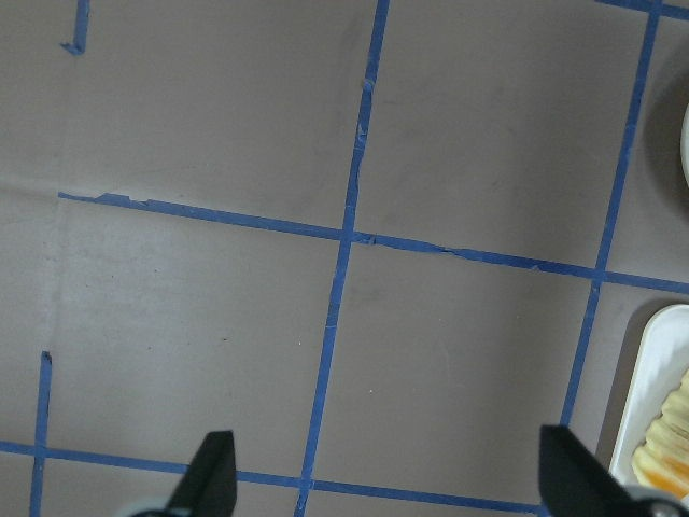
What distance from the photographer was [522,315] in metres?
0.47

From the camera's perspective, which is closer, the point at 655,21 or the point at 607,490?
the point at 607,490

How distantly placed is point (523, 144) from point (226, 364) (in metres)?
0.33

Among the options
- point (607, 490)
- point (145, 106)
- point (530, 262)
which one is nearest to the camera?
point (607, 490)

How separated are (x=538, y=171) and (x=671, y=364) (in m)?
0.23

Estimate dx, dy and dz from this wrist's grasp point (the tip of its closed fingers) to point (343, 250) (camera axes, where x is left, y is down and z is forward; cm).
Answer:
(1.4, -6.5, 28.8)

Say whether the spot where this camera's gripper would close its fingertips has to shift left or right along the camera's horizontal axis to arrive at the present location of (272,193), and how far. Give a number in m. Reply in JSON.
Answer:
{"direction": "left", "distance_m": 0.076}

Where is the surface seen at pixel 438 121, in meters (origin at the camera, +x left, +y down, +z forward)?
(-0.080, -0.120, 0.436)

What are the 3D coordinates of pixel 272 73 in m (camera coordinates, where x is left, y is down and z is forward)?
(0.062, -0.156, 0.423)

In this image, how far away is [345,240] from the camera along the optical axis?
1.466ft

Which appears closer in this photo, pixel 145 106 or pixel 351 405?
pixel 145 106

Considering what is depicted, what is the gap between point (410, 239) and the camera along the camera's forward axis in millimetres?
450

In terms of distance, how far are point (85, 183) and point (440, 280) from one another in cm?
32.1

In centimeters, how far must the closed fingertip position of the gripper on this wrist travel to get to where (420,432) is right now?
34.0

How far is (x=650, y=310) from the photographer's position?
1.550ft

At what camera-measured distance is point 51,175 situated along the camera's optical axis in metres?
0.42

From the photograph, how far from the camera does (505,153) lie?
44.3 cm

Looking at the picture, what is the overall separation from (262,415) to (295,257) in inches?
5.96

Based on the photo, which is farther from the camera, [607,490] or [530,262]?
[530,262]

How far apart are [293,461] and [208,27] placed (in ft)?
1.29

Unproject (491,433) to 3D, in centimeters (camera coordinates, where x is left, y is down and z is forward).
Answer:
(-13.9, 16.8, 48.1)

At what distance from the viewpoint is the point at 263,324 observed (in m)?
0.45

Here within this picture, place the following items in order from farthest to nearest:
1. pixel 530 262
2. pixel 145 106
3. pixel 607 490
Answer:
pixel 530 262 > pixel 145 106 > pixel 607 490

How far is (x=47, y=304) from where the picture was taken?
440 millimetres

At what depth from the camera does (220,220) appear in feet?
1.44

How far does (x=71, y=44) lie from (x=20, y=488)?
0.40 metres

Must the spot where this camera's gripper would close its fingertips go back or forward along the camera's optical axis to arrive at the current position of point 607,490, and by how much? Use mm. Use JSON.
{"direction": "back", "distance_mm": 50}
